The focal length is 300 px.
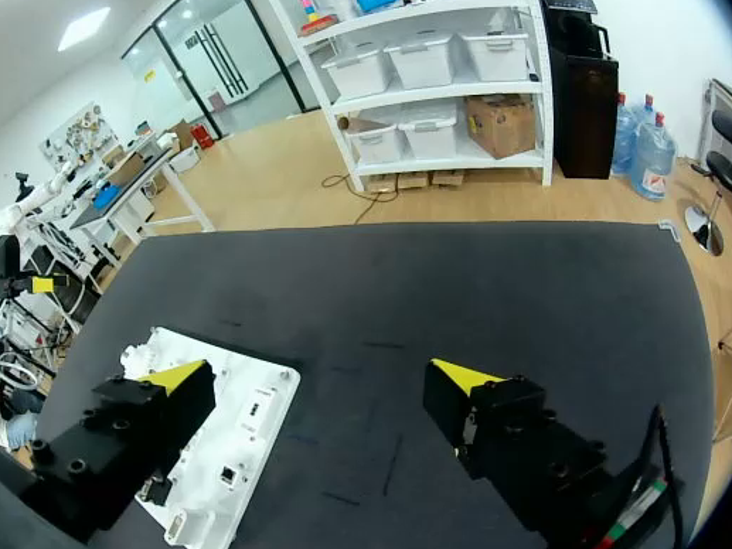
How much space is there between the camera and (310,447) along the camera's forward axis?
247mm

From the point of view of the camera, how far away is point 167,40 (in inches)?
79.37

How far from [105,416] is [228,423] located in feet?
0.897

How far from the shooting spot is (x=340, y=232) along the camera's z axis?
0.433 metres

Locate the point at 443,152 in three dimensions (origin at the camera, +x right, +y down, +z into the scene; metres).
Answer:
(0.411, -0.619, 1.411)

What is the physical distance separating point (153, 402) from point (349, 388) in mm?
234

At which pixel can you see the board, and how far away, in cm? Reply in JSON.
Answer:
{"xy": [242, 419], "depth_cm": 25.5}

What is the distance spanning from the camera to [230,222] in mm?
1874

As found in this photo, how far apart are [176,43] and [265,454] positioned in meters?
3.845

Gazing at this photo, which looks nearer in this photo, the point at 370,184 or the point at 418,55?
the point at 418,55

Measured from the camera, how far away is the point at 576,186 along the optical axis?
120.9 centimetres

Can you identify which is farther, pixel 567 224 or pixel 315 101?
pixel 315 101

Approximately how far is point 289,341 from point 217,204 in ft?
7.184

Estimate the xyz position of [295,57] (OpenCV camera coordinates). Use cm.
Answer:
(-63.4, -213.0, 230.9)

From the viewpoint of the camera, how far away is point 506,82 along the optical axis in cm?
96.3

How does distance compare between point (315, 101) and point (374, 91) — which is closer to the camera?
point (374, 91)

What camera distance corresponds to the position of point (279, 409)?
10.79 inches

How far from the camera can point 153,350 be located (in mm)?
376
